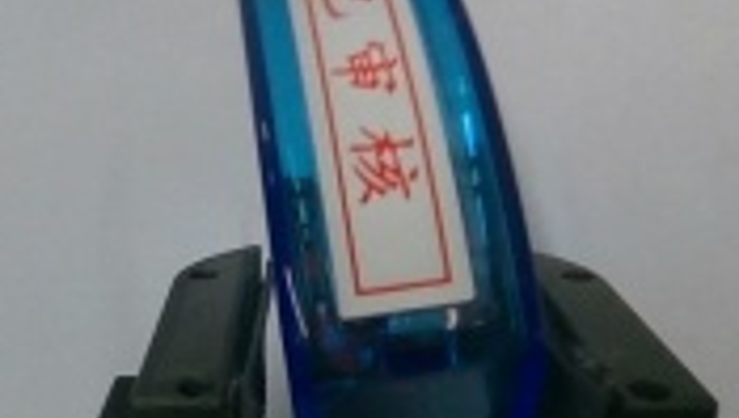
Question: Need to know if pixel (99, 69) is further from the camera than pixel (65, 373).
Answer: Yes

Question: From pixel (242, 327), how far is pixel (179, 399)?
Answer: 1.5 cm

Question: Seen from the camera, which is farther off, pixel (179, 399) or pixel (6, 276)?
Answer: Pixel (6, 276)

Question: What is the distance between the camera and pixel (242, 327)?
Answer: 8.5 cm

Question: What's the 3D distance pixel (99, 69) to pixel (6, 276)?
Answer: 4.2 cm

Question: Can you tell if pixel (728, 272) is more than 30 cm away from the camera?
Answer: No

